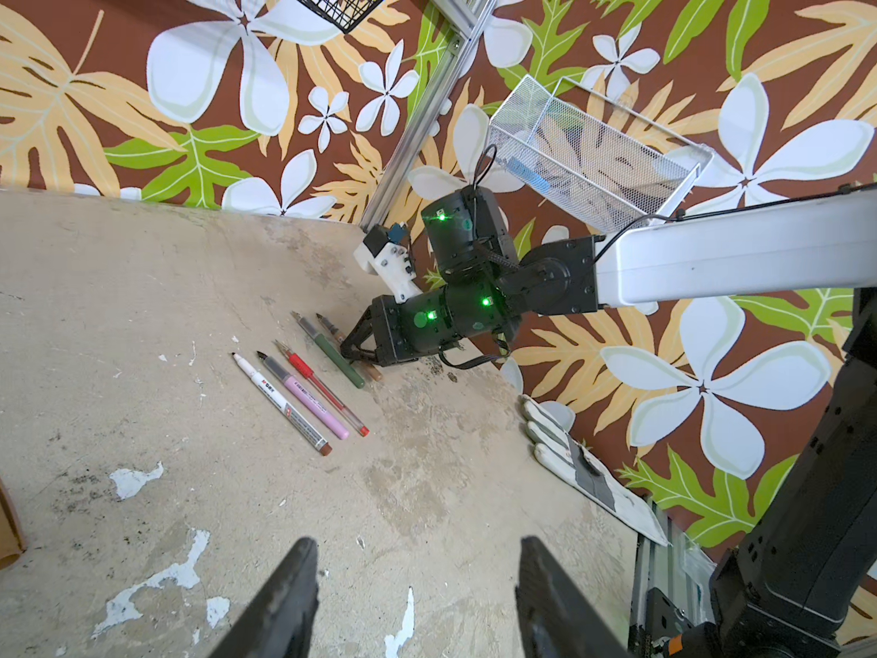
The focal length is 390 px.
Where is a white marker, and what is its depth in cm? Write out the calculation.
Position in the image: (261, 382)
Edges: (233, 353), (329, 452)
Span in pixels = sqrt((329 - 233)^2 + (452 - 353)^2) = 138 px
Physical span: about 12.9 cm
Depth = focal length * physical span / span in pixels = 390 * 12.9 / 138 = 36.5 cm
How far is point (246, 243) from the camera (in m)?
0.529
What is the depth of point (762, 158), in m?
0.512
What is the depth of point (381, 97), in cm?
67.3
